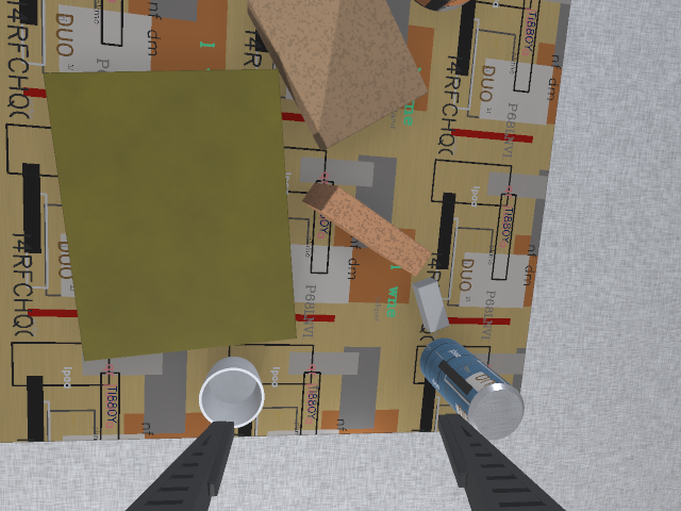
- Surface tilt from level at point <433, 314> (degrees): 1
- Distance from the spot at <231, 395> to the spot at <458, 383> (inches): 9
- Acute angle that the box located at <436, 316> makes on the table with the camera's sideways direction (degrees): 72
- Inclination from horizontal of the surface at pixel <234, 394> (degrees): 0
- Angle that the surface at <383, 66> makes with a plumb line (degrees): 90
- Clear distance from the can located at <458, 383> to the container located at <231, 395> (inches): 7
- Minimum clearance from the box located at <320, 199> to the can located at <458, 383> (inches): 5
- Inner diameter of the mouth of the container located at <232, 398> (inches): 2
